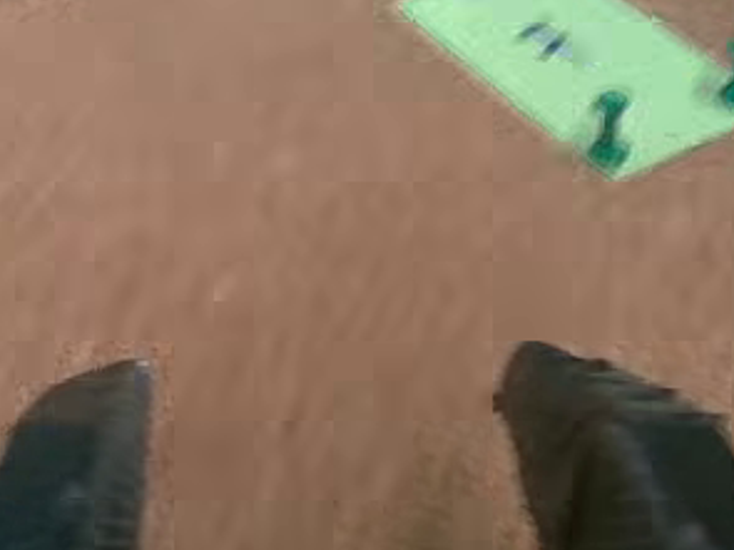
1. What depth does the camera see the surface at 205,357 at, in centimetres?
Approx. 15.5 centimetres.
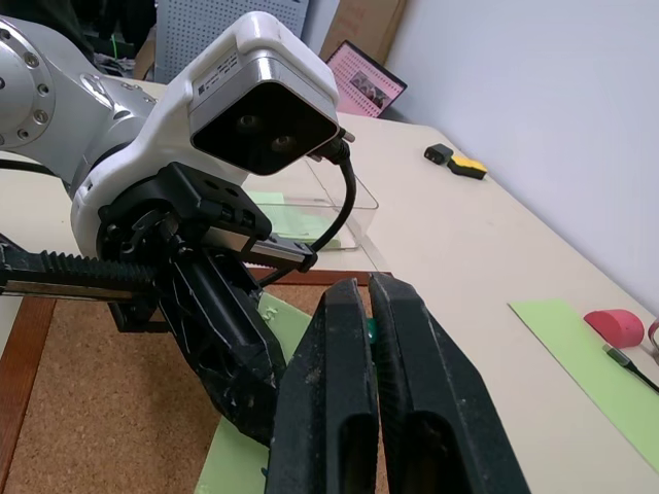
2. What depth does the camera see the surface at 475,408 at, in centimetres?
Approx. 6.1 centimetres.
